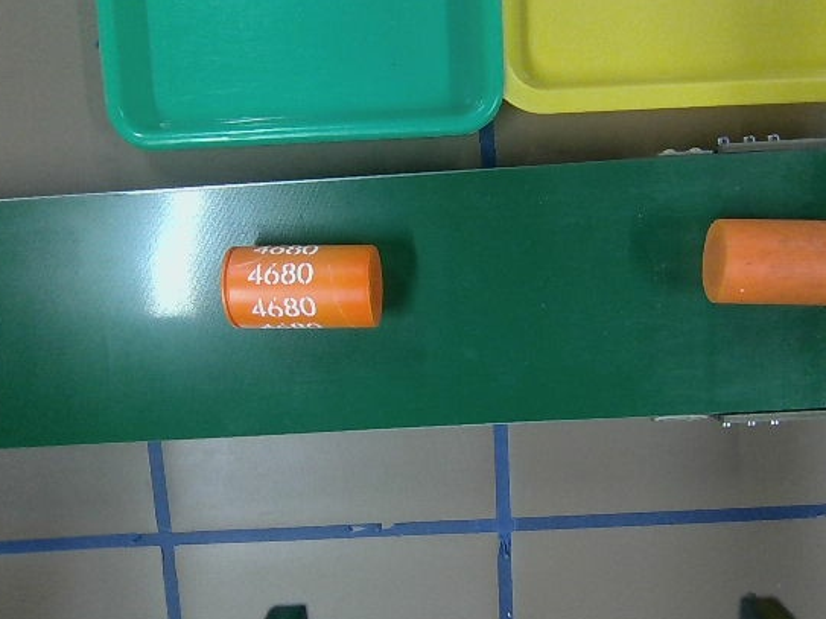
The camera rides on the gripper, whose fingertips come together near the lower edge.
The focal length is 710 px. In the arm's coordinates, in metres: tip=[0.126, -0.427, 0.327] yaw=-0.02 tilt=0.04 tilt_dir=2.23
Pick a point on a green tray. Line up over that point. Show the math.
Green tray: pixel (546, 300)
Spot straight below the gripper: (500, 424)
Error right in the image ≈ 0.029 m
Error up in the image ≈ 0.074 m
Image right, in the arm's axes = (cos(yaw), sin(yaw)) = (cos(-0.02), sin(-0.02)) = (1.000, -0.020)
Image up, in the arm's axes = (-sin(yaw), cos(yaw)) = (0.020, 1.000)
Move = error right × image right + error up × image up = 0.029 × (1.000, -0.020) + 0.074 × (0.020, 1.000) = (0.030, 0.073) m
New position = tip + move = (0.126, -0.427) + (0.030, 0.073) = (0.156, -0.354) m
Length of the move = √(0.030² + 0.073²) = 0.079 m
Lined up before the move (within 0.02 m)? 0.079 ≥ 0.02, so no
